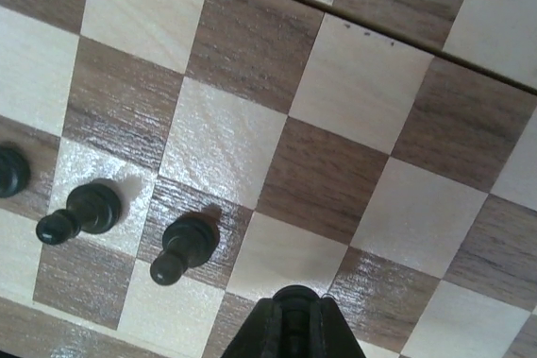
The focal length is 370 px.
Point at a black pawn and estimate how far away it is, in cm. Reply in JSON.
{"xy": [92, 211], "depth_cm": 10.4}
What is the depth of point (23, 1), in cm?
9.9
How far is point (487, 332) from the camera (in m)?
0.117
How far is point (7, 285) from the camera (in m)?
0.125
